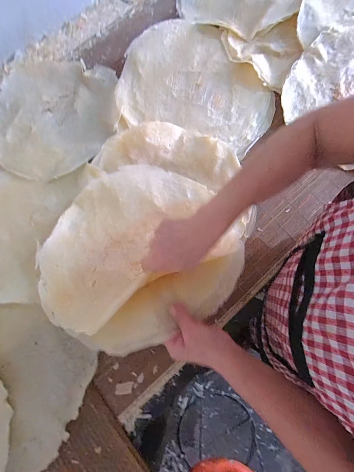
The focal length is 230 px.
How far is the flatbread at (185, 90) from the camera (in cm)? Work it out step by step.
Edge pixels: (125, 59), (275, 109)
Physical span ≈ 40.8 cm
Span in pixels = √((275 - 125)² + (109 - 59)²) = 158 px
Depth = focal length · physical span / span in pixels = 230 · 40.8 / 158 = 59.4 cm
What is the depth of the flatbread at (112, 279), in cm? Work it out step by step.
Edge pixels: (36, 260), (244, 260)
Physical span ≈ 38.3 cm
Span in pixels = 244 - 36 = 208 px
Depth = focal length · physical span / span in pixels = 230 · 38.3 / 208 = 42.4 cm
